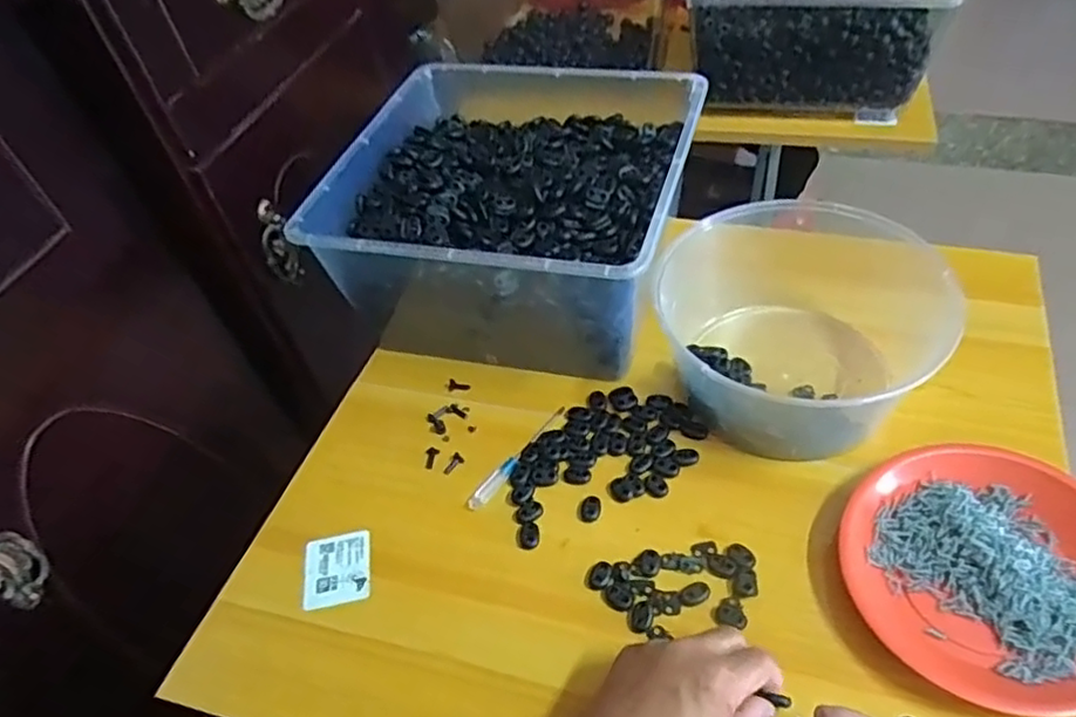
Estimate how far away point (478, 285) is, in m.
0.595
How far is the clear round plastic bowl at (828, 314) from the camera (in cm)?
57.6
